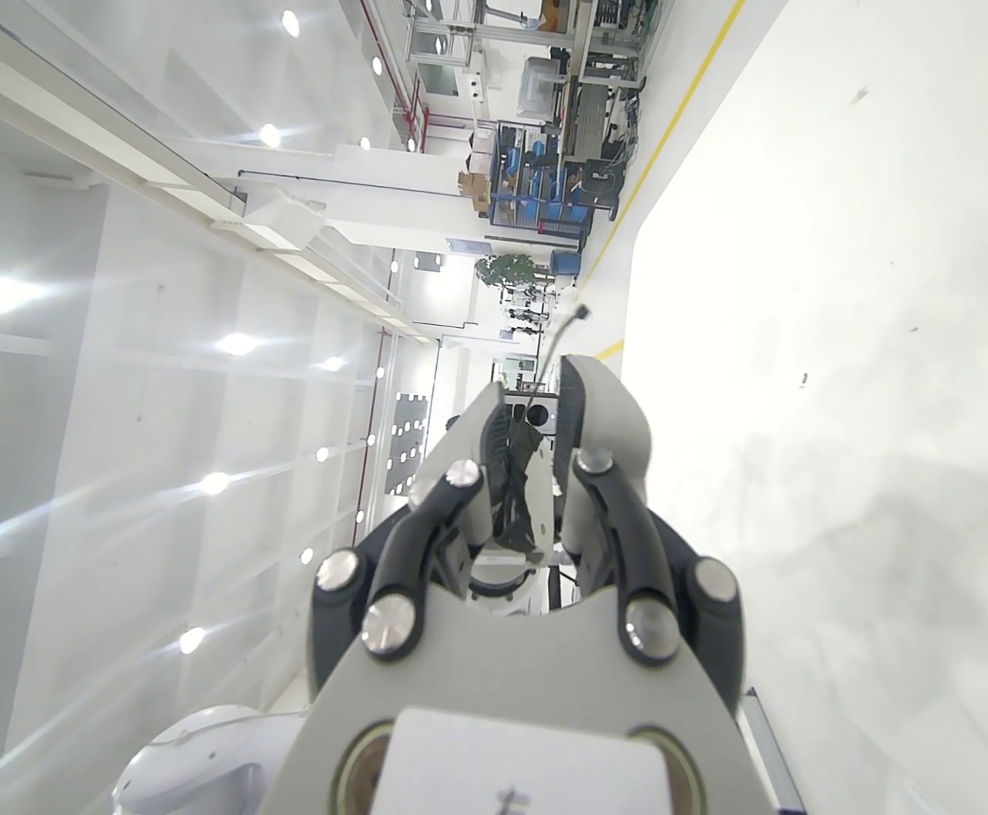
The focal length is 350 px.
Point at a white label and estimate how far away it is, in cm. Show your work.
Location: (448, 762)
Opposite edges: (385, 761), (663, 761)
Span in pixels = 663 − 385 = 278 px
True span ≈ 3.7 cm
Distance = focal length × true span / span in pixels = 350 × 3.7 / 278 = 4.7 cm
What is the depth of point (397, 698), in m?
0.053
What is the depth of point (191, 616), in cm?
373.6
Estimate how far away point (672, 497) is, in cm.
44.6
